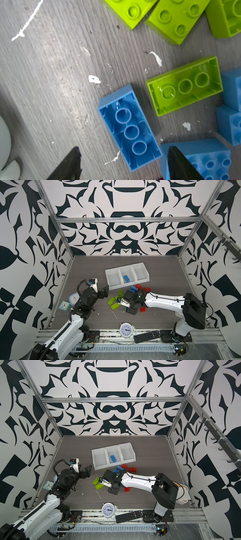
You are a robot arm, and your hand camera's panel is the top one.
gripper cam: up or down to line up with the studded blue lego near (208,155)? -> Down.
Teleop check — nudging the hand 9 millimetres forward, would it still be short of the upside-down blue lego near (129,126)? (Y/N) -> Y.
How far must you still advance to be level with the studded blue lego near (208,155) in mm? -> Approx. 24 millimetres.
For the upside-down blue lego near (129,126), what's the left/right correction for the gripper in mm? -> My estimate is 4 millimetres to the right.
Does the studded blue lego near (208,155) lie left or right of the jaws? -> The studded blue lego near (208,155)? right.
